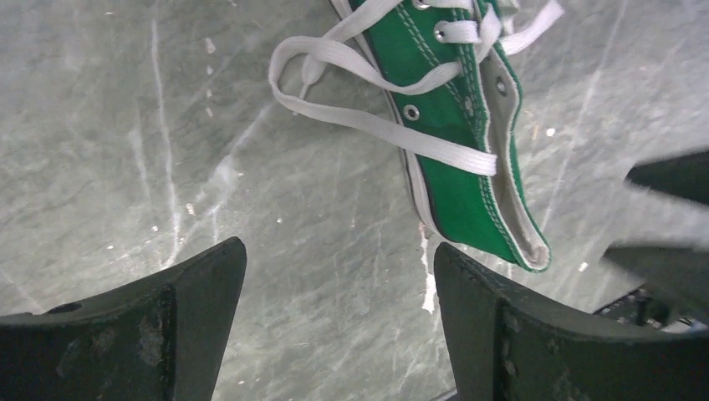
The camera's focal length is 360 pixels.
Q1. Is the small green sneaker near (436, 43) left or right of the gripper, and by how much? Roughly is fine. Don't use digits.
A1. right four centimetres

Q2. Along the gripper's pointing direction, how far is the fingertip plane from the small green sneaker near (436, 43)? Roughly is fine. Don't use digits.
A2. eight centimetres

